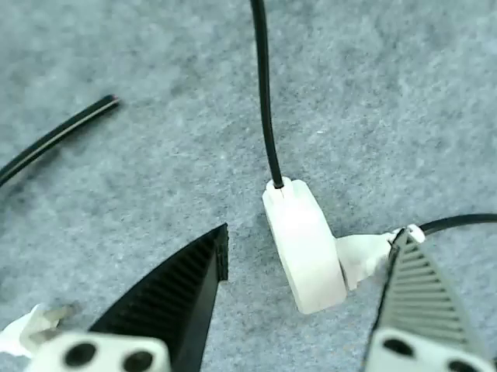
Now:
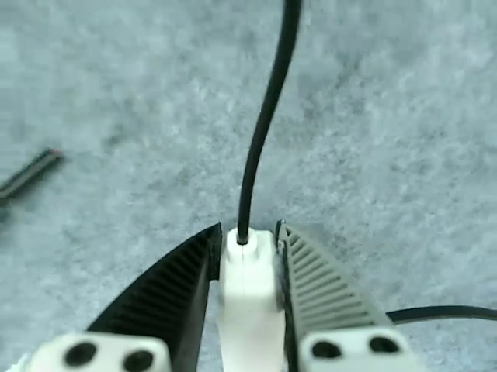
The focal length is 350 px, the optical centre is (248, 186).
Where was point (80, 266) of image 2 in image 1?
[111, 215]
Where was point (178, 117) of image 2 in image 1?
[234, 74]
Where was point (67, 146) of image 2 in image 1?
[127, 93]
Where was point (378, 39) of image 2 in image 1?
[419, 22]
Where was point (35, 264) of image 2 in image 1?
[68, 209]
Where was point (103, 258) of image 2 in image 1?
[136, 208]
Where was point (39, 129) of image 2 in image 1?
[104, 72]
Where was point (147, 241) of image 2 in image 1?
[182, 194]
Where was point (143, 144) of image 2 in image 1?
[197, 98]
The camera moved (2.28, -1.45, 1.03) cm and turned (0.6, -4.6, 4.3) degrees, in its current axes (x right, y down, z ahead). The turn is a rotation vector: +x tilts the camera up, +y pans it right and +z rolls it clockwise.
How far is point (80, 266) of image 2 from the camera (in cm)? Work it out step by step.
Match in image 1: (111, 215)
Lens distortion: small
With the camera's turn undone = (111, 215) rotated by (-0.6, 4.6, -4.3) degrees = (145, 227)
Disparity in x = 145 - 80 = 65 px
Pixels from centre = 145 - 248 = -103 px
Depth = (focal length × move right - pixels from centre × move ahead) / disparity = (350 × 2.28 - (-103) × 1.03) / 65 = (798 - (-106.09)) / 65 = 904.09 / 65 = 13.9 cm
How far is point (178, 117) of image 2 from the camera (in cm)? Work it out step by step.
Match in image 1: (234, 74)
Lens distortion: small
With the camera's turn undone = (234, 74) rotated by (-0.6, 4.6, -4.3) degrees = (254, 78)
Disparity in x = 254 - 178 = 76 px
Pixels from centre = 254 - 248 = 6 px
Depth = (focal length × move right - pixels from centre × move ahead) / disparity = (350 × 2.28 - 6 × 1.03) / 76 = (798 - 6.18) / 76 = 791.82 / 76 = 10.4 cm
